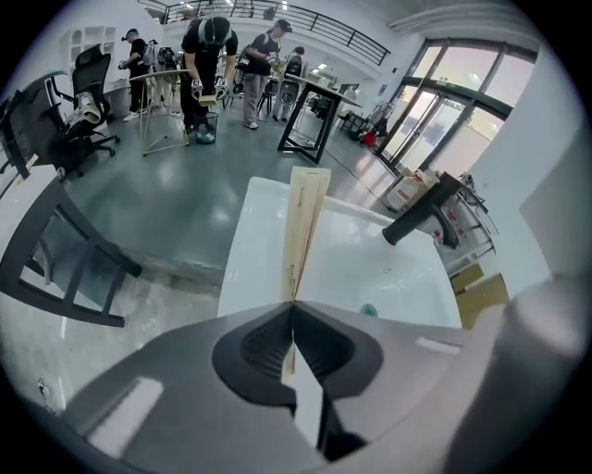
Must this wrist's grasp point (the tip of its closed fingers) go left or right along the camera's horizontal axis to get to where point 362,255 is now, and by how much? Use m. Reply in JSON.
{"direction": "right", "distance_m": 0.110}

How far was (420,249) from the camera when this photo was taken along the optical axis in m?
0.321

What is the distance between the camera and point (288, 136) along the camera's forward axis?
1240mm

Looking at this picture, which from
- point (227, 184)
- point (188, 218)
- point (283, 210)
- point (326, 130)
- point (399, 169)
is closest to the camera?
point (283, 210)

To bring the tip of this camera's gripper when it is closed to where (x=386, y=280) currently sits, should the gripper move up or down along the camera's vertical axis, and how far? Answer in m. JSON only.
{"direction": "down", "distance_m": 0.047}

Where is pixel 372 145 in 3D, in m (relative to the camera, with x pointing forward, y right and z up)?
(3.170, 2.157, 2.474)

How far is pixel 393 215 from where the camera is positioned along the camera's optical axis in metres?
1.550

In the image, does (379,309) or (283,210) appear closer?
(283,210)

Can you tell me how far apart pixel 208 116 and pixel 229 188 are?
2.609 ft

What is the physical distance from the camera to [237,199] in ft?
2.599

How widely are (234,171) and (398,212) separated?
199.1cm

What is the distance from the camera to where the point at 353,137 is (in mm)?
3369

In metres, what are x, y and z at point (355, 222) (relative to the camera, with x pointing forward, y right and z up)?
(0.258, 0.120, 0.025)

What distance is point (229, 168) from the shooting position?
0.938m

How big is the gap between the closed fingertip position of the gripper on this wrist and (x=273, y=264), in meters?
0.062

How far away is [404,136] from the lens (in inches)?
95.98

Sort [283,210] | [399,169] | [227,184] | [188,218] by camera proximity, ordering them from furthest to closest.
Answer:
[399,169]
[227,184]
[188,218]
[283,210]

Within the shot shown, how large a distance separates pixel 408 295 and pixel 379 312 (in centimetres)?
10.1

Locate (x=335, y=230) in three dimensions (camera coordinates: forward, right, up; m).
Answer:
(0.227, 0.069, 0.008)

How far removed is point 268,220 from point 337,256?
0.115m

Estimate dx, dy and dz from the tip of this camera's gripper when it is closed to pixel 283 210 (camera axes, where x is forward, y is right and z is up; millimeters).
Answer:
(98, -24, 91)

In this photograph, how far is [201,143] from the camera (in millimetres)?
1011

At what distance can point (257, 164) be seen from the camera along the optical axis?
1079 millimetres

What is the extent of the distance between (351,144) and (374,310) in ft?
11.711

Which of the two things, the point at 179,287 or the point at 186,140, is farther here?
the point at 186,140

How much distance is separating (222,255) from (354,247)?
0.558 meters

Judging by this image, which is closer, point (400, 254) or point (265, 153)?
point (400, 254)
